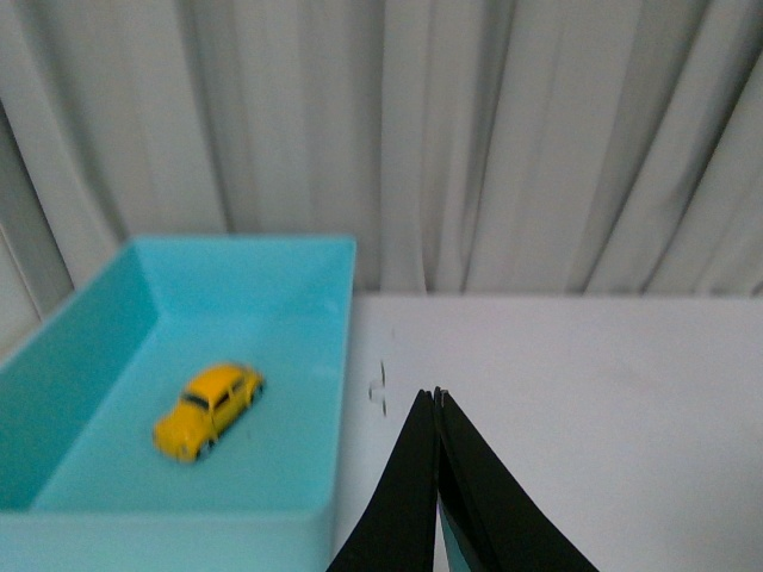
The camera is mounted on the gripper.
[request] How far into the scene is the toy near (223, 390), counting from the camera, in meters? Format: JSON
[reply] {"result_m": 0.40}
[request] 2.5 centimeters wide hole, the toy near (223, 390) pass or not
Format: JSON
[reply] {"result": false}
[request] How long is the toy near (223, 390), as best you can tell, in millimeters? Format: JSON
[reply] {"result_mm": 94}
